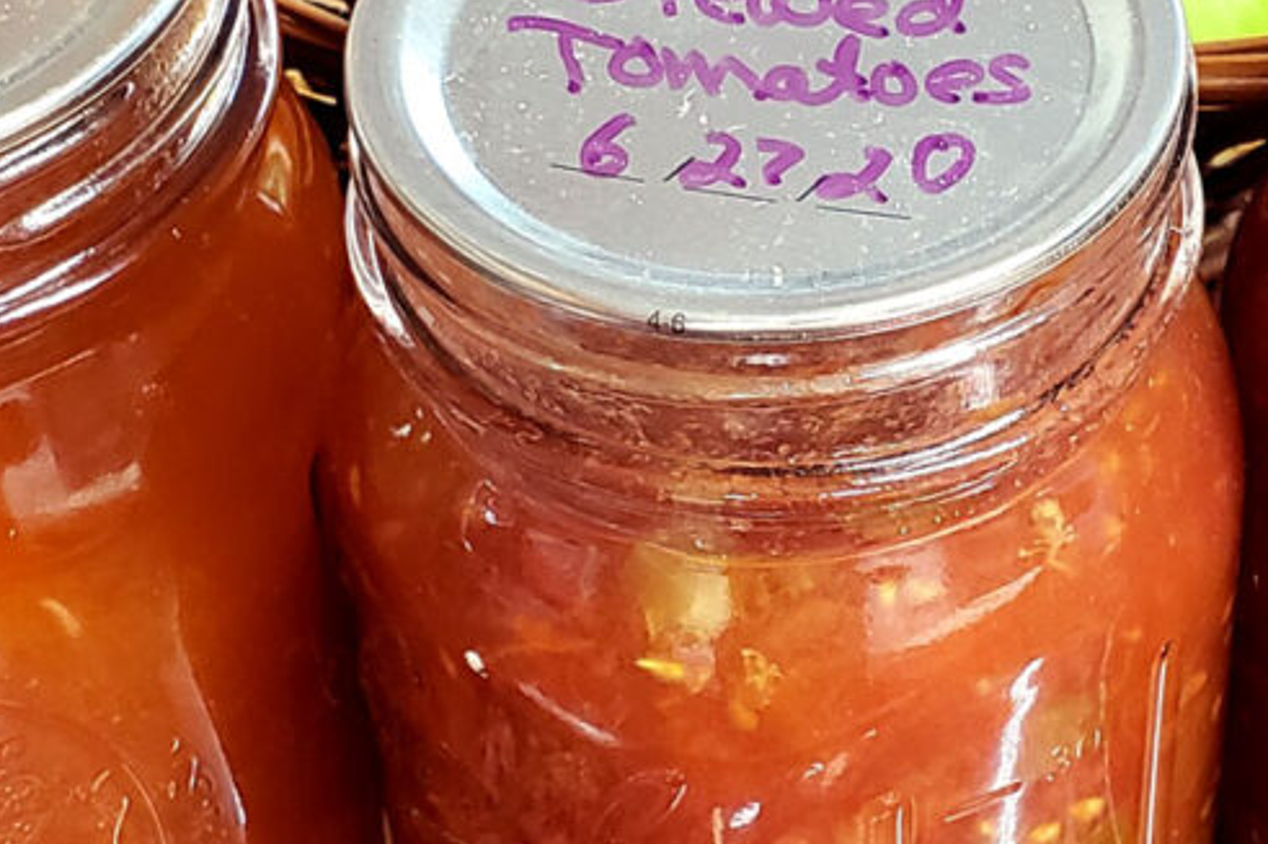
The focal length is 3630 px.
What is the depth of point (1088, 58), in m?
0.305
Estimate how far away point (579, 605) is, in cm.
30.5
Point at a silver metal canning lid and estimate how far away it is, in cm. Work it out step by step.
Location: (770, 60)
Endpoints: (349, 76), (1184, 52)
Size in pixels = sqrt((1184 - 349)^2 + (76 - 52)^2) = 835 px
Real size: about 7.0 cm
Distance from the camera = focal length * real size / size in pixels = 3630 * 7.0 / 835 = 30.4 cm
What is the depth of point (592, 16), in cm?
30.9
